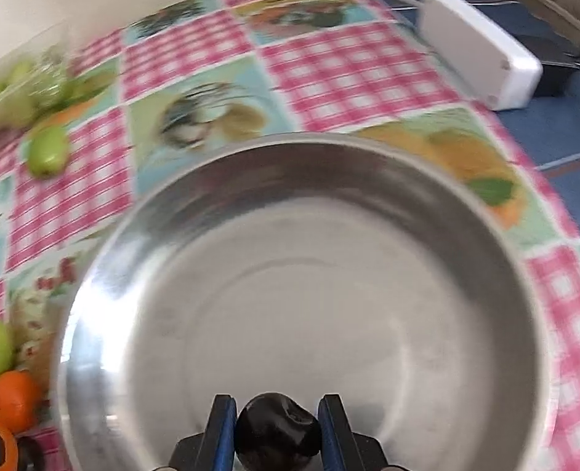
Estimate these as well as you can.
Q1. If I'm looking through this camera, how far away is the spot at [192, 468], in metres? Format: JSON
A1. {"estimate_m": 0.073}

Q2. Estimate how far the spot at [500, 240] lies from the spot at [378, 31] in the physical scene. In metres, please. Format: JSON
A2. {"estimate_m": 0.236}

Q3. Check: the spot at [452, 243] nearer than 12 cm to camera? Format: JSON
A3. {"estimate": false}

